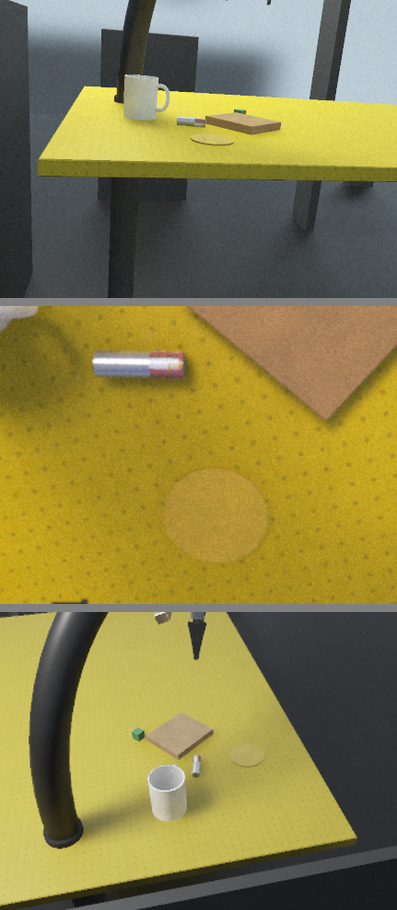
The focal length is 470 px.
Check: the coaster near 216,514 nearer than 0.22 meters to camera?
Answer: No
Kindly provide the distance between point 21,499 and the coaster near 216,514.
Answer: 0.179 meters
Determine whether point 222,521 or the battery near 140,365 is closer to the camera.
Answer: The battery near 140,365
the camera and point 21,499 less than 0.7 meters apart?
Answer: Yes
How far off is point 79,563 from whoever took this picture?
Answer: 0.466 meters
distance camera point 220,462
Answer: 0.409 meters
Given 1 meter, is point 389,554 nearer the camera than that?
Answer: Yes
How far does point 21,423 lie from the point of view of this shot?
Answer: 0.422 meters
